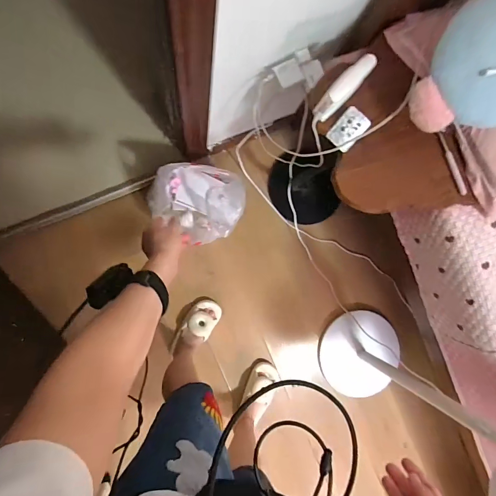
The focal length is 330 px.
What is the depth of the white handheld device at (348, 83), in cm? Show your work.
Endpoints: (373, 54), (313, 121)
Physical span ≈ 17.6 cm
Span in pixels = sqrt((373 - 313)^2 + (121 - 54)^2) = 90 px
Distance = focal length * physical span / span in pixels = 330 * 17.6 / 90 = 64.5 cm
